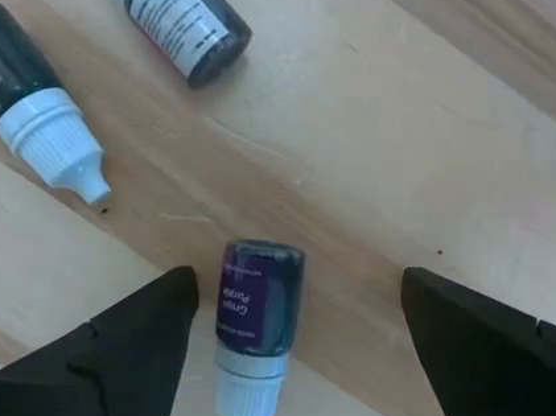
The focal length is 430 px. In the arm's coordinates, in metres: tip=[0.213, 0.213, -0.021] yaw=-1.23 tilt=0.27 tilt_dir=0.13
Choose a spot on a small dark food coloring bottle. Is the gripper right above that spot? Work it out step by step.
Small dark food coloring bottle: pixel (259, 300)
Spot straight below the gripper: (297, 283)
Gap right in the image ≈ -0.011 m
Gap up in the image ≈ 0.002 m
Image right, in the arm's axes = (cos(yaw), sin(yaw)) = (cos(-1.23), sin(-1.23)) = (0.334, -0.942)
Image up, in the arm's axes = (-sin(yaw), cos(yaw)) = (0.942, 0.334)
Move = gap right × image right + gap up × image up = -0.011 × (0.334, -0.942) + 0.002 × (0.942, 0.334) = (-0.002, 0.011) m
Target = tip + move = (0.213, 0.213) + (-0.002, 0.011) = (0.211, 0.224) m
Distance to move = √((-0.002)² + 0.011²) = 0.011 m
Lined up (within 0.02 m)? 0.011 < 0.02, so yes
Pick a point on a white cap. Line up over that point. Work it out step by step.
White cap: pixel (41, 128)
Spot straight below the gripper: (297, 283)
Gap right in the image ≈ -0.057 m
Gap up in the image ≈ 0.037 m
Image right, in the arm's axes = (cos(yaw), sin(yaw)) = (cos(-1.23), sin(-1.23)) = (0.334, -0.942)
Image up, in the arm's axes = (-sin(yaw), cos(yaw)) = (0.942, 0.334)
Move = gap right × image right + gap up × image up = -0.057 × (0.334, -0.942) + 0.037 × (0.942, 0.334) = (0.016, 0.066) m
Target = tip + move = (0.213, 0.213) + (0.016, 0.066) = (0.229, 0.279) m
Distance to move = √(0.016² + 0.066²) = 0.068 m
Already lined up (within 0.02 m)? 0.068 ≥ 0.02, so no
